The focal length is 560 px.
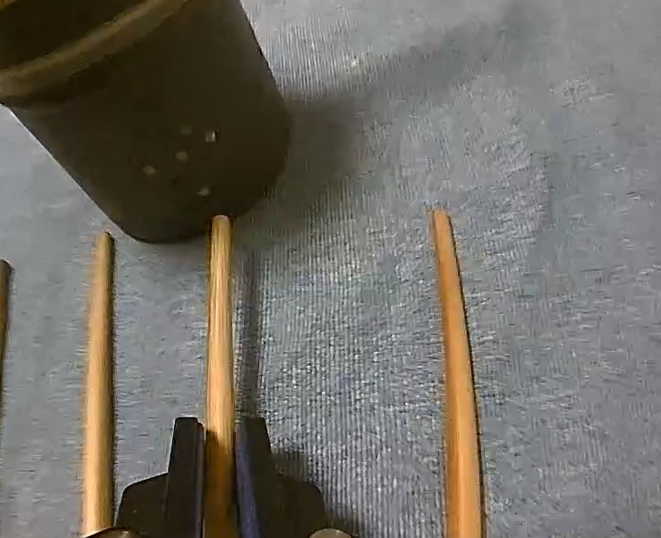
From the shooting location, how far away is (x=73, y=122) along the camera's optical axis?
12.3cm

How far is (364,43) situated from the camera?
0.666 ft

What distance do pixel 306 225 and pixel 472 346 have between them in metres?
0.062

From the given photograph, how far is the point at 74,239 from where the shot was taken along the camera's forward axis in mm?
188

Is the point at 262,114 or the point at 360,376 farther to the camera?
the point at 262,114

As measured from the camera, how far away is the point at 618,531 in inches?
4.04

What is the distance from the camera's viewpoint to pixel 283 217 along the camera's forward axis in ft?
0.555

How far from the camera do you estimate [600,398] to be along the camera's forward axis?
119 millimetres

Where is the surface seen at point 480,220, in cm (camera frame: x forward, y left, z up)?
(15.2, -4.2, 1.4)

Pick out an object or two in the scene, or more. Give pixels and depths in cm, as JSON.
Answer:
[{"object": "chopstick", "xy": [218, 334], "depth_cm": 14.0}, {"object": "holder", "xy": [129, 115], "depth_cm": 12.7}]

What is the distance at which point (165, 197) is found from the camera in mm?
153

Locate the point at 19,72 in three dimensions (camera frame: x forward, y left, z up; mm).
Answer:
(106, 68, 46)

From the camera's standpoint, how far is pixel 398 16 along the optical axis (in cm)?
20.8

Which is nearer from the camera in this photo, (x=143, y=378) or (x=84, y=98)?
(x=84, y=98)

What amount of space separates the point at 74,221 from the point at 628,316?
7.36 inches

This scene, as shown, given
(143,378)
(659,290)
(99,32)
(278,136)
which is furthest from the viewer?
(278,136)

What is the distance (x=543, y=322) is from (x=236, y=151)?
0.097 metres
